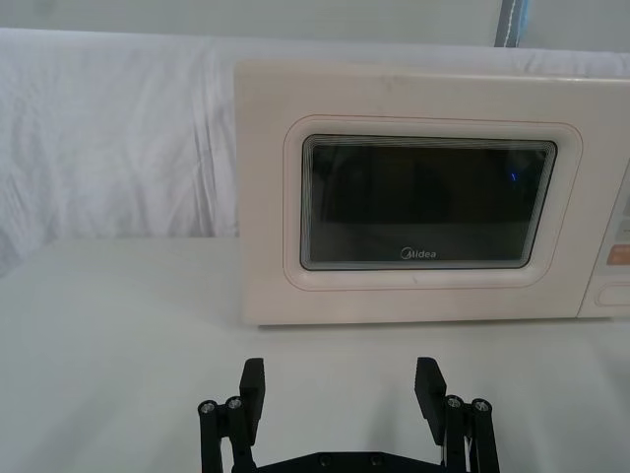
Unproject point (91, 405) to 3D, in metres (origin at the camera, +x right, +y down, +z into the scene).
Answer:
(-0.184, 0.136, 0.313)

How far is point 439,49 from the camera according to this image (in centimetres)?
63.4

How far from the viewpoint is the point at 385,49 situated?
2.038 ft

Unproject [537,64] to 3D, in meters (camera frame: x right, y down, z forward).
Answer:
(0.372, -0.293, 0.654)

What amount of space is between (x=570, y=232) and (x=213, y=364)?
14.23 inches

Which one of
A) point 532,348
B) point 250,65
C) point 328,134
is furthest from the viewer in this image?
point 532,348

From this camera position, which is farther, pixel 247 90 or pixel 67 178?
pixel 67 178

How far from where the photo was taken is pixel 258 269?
358 mm

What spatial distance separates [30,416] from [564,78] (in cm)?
50.7

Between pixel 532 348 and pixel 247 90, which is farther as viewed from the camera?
pixel 532 348

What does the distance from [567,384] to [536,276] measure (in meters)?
0.103

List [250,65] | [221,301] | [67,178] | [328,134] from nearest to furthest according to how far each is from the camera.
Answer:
1. [250,65]
2. [328,134]
3. [221,301]
4. [67,178]

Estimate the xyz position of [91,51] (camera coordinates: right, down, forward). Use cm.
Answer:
(-33.9, -27.8, 57.8)

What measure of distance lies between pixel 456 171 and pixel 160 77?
0.483 m

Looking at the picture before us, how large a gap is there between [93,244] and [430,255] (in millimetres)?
496

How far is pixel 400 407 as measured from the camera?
0.314 meters

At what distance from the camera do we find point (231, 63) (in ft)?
1.988

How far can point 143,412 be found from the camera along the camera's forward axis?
1.015ft

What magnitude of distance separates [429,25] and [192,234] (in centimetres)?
67.0

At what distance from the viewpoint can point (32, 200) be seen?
641 mm

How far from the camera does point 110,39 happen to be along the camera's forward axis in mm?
580

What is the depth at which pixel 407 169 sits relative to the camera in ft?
1.117

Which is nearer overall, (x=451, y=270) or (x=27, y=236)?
(x=451, y=270)
